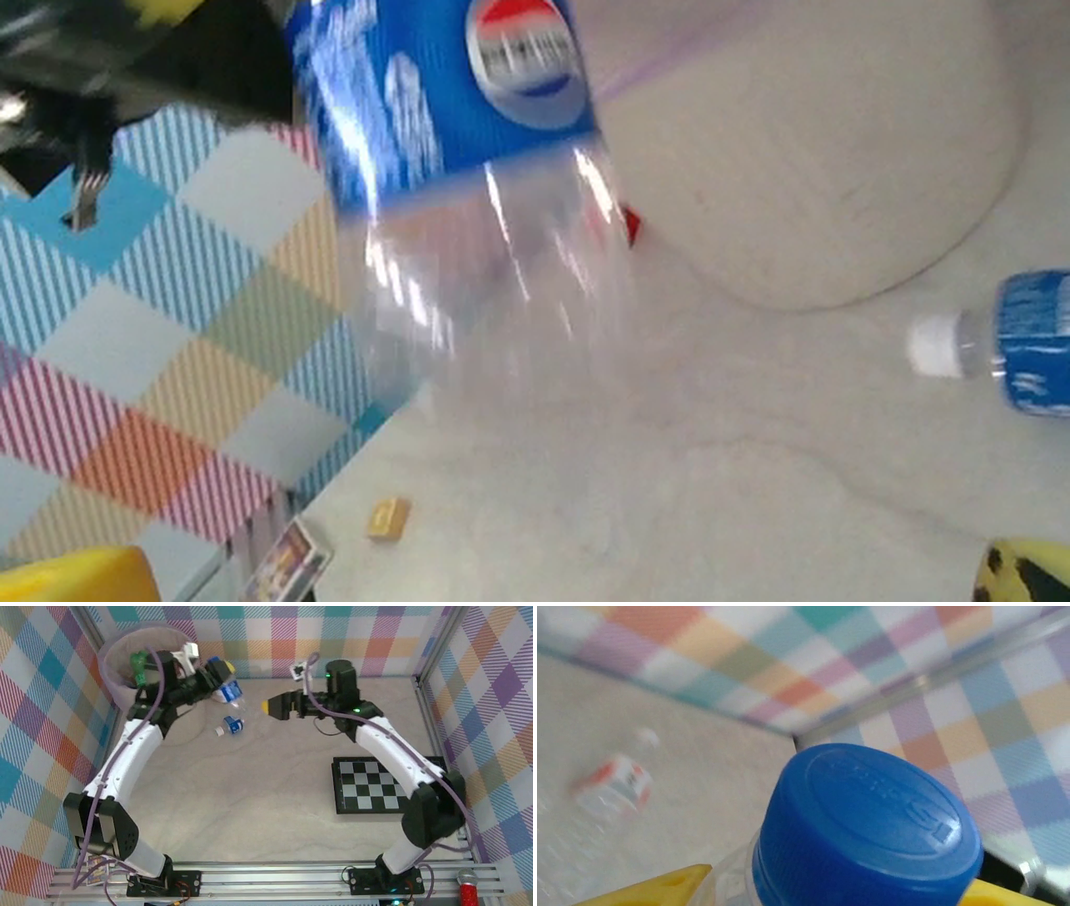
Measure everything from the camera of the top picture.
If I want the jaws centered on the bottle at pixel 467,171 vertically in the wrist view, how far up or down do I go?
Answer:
Should be 2.3 cm up.
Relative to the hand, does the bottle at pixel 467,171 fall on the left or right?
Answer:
Looks like left.
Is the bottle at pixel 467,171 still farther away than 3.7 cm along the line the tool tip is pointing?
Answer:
yes
